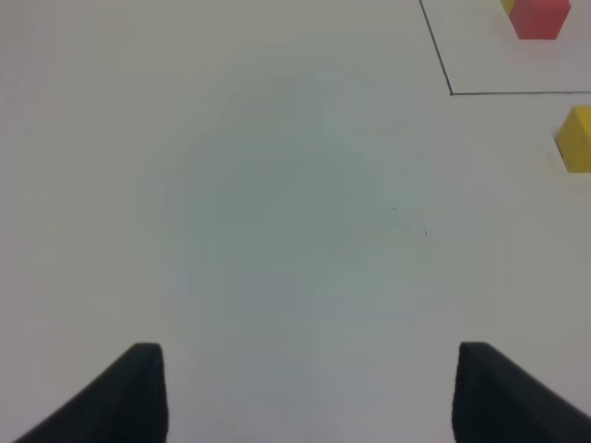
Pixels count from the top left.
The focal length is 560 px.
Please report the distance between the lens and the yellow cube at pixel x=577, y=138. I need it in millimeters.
453 millimeters
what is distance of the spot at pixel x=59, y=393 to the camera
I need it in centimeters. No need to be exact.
34 centimeters
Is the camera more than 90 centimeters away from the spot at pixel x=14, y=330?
No
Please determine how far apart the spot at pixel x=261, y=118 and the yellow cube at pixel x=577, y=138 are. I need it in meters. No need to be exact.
0.26 meters
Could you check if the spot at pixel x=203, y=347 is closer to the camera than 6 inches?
No
